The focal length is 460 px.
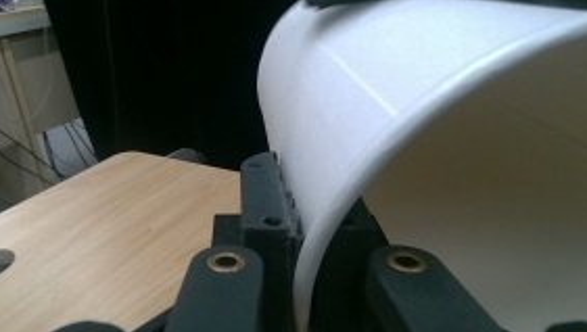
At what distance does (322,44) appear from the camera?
0.381ft

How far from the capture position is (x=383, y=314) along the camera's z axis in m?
0.070

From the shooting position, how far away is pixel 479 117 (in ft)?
0.555

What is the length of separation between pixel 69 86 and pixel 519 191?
1664 millimetres

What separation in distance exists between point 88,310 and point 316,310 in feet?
0.984

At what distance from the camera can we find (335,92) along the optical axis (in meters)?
0.091

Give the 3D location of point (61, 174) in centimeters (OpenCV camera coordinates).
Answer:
(-88.5, 3.2, 163.8)

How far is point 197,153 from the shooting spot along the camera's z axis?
1487 millimetres

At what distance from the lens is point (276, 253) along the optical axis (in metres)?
0.080

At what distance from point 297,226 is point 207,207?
1.252 feet

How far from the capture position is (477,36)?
0.239 ft

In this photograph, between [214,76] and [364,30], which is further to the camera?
[214,76]

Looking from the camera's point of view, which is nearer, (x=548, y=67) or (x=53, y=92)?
(x=548, y=67)

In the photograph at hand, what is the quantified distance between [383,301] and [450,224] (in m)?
0.111

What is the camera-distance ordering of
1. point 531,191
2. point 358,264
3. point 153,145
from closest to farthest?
point 358,264 < point 531,191 < point 153,145

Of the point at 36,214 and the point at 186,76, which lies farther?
the point at 186,76

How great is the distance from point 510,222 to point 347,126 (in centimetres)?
10.6

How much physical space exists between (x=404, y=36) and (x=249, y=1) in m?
1.132

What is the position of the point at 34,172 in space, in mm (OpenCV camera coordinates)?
(-902, 22, 1483)

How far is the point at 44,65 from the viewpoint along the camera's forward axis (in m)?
1.448

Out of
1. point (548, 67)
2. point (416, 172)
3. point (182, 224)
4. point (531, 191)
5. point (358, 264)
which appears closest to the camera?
point (358, 264)

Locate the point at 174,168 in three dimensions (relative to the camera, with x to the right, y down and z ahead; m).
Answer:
(-0.147, 0.003, 0.544)

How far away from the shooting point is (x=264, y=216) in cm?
8.4
